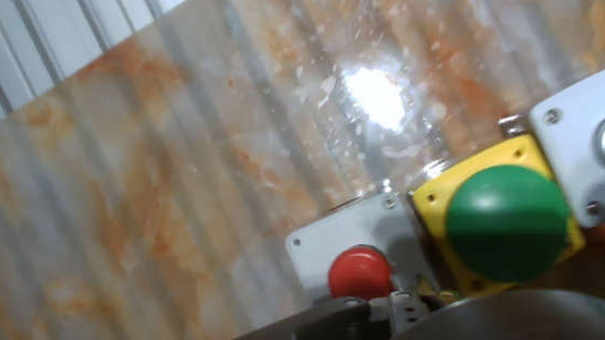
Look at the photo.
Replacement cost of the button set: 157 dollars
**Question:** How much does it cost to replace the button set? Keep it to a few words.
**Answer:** 157 dollars

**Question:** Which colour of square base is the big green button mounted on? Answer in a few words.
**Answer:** A yellow base

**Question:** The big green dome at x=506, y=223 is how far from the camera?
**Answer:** 246 mm

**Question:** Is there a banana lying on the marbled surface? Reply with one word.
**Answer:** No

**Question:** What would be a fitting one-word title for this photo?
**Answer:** Buttons

